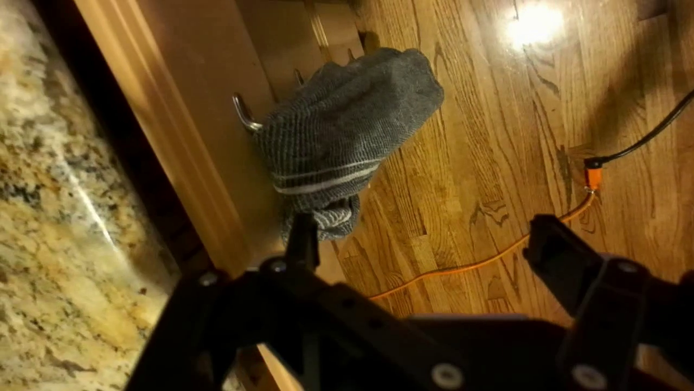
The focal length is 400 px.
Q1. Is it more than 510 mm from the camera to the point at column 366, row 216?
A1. yes

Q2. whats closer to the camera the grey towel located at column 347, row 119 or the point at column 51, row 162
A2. The point at column 51, row 162, I think.

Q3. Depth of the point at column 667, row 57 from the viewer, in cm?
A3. 87.6 cm.

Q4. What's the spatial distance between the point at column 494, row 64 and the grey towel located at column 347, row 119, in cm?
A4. It comes to 76.1 cm.

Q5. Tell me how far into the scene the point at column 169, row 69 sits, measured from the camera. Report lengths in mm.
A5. The point at column 169, row 69 sits about 216 mm away.

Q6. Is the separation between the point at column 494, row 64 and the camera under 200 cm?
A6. yes

